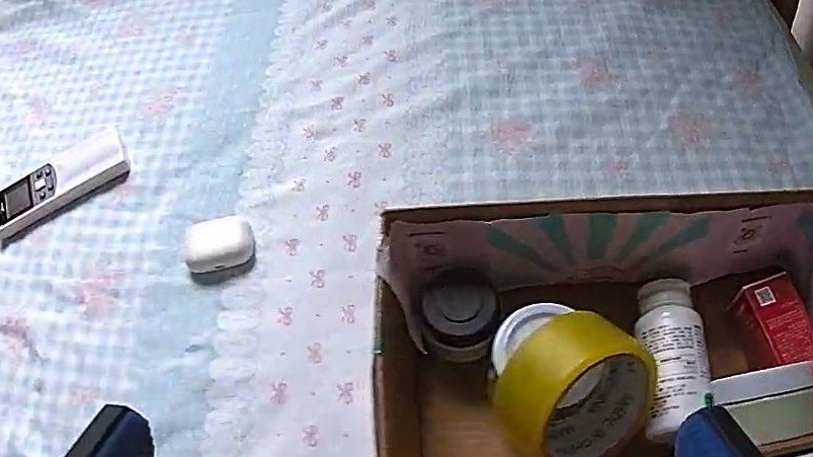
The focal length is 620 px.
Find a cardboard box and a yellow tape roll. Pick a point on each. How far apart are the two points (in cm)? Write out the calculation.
Cardboard box: pixel (445, 456), depth ≈ 38.9 cm
Yellow tape roll: pixel (563, 438), depth ≈ 35.2 cm
Offset across the image ≈ 7.2 cm
Depth offset = 38.9 - 35.2 = 3.7 cm
Total distance = sqrt(offset across the image^2 + depth offset^2) = sqrt(7.2^2 + 3.7^2) = 8.1 cm
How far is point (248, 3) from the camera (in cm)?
67.5
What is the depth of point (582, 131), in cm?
52.9
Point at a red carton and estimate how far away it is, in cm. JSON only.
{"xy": [771, 314], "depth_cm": 37.4}
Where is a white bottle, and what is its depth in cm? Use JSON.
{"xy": [670, 323], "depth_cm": 37.8}
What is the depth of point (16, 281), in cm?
49.4
